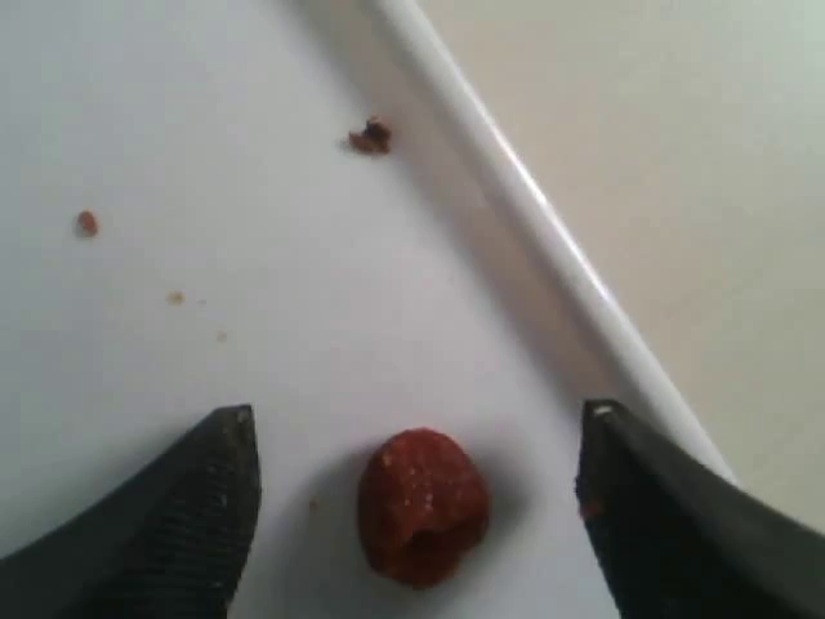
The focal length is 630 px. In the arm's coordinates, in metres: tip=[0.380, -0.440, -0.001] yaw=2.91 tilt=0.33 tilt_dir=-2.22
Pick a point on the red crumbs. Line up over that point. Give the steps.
Red crumbs: at (371, 136)
Where the gripper would land: (418, 450)
Error right in the image ≈ -0.007 m
Error up in the image ≈ 0.061 m
Image right, in the arm's axes = (cos(yaw), sin(yaw)) = (cos(2.91), sin(2.91)) = (-0.973, 0.230)
Image up, in the arm's axes = (-sin(yaw), cos(yaw)) = (-0.230, -0.973)
Move = error right × image right + error up × image up = -0.007 × (-0.973, 0.230) + 0.061 × (-0.230, -0.973) = (-0.007, -0.061) m
New position = tip + move = (0.380, -0.440) + (-0.007, -0.061) = (0.373, -0.501) m
Distance to move = √((-0.007)² + (-0.061)²) = 0.061 m
Already lined up (within 0.02 m)? 0.061 ≥ 0.02, so no
